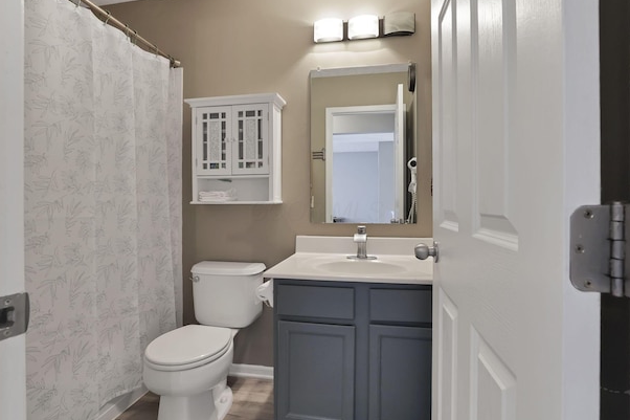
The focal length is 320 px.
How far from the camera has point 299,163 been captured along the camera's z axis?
2.04 meters

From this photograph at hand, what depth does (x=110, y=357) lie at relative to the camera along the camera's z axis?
1.62 metres

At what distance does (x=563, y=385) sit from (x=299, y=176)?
1786 mm

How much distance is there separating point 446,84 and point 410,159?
1.05 m

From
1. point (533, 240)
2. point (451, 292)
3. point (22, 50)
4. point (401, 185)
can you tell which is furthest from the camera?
point (401, 185)

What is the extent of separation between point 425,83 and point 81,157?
1837mm

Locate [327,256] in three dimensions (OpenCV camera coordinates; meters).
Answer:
(0.07, 0.28, 1.92)

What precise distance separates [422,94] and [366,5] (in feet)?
2.13

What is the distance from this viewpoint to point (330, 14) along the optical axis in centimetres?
198

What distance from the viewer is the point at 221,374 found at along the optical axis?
1.57 m

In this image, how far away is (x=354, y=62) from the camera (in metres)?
1.97

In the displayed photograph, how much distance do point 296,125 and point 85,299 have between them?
57.2 inches

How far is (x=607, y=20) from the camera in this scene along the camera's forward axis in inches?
12.4

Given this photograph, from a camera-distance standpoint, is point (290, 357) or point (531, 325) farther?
point (290, 357)

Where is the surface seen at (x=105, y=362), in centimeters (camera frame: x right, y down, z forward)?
(-105, 76, 159)

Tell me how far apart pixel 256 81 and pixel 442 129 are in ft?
4.99

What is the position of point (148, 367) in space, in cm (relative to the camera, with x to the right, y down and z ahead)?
(-77, 72, 147)

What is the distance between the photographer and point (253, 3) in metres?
2.07

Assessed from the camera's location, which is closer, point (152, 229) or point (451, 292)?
point (451, 292)

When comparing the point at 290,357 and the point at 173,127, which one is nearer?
the point at 290,357

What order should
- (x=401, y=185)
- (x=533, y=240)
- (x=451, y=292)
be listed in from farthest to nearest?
(x=401, y=185) > (x=451, y=292) > (x=533, y=240)

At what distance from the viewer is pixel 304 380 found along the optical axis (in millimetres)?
1453

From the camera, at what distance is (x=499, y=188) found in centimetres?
50
